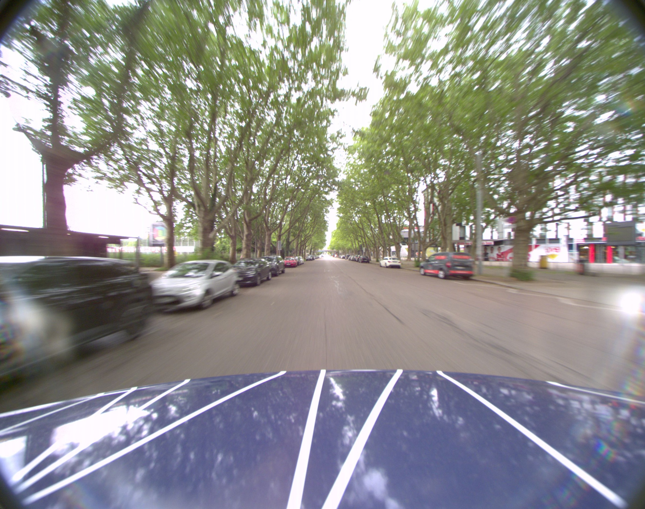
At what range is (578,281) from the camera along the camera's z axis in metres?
12.7

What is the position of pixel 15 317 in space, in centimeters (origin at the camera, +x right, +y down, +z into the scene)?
(-372, 73, 273)

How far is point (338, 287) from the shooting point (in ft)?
37.3

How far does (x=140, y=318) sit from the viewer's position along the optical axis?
15.0 ft

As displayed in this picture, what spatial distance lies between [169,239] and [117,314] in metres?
19.4

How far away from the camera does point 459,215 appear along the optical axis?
39.6 metres

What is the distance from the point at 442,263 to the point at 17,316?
16.5 metres

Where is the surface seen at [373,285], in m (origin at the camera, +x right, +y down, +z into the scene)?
(2.66, 1.50, 12.08)

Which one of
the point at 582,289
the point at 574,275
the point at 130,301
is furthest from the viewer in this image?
the point at 574,275

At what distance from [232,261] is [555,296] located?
34.9 metres

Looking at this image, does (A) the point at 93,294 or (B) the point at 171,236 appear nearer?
(A) the point at 93,294

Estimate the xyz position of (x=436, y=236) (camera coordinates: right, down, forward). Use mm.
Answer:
(21632, -3840, 43317)

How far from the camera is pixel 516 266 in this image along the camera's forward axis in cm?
1303

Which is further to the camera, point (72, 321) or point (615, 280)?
point (615, 280)

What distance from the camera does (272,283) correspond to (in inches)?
546

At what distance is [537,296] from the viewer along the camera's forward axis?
9.63 meters

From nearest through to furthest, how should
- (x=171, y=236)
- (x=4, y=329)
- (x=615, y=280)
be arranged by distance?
1. (x=4, y=329)
2. (x=615, y=280)
3. (x=171, y=236)

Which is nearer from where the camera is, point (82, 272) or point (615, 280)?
point (82, 272)

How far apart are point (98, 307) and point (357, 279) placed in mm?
12129

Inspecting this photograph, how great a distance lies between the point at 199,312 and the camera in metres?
6.69

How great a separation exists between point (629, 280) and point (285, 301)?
1857 cm

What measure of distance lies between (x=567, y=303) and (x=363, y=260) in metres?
37.2

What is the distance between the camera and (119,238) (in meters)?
23.1
